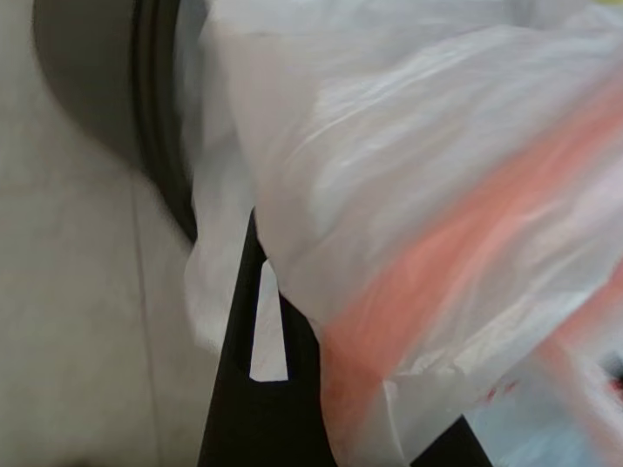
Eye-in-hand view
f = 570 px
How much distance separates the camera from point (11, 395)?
461 mm
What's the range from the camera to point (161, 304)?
524 mm
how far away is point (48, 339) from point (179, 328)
125 mm
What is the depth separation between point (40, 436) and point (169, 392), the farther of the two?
75 mm
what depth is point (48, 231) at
438 mm
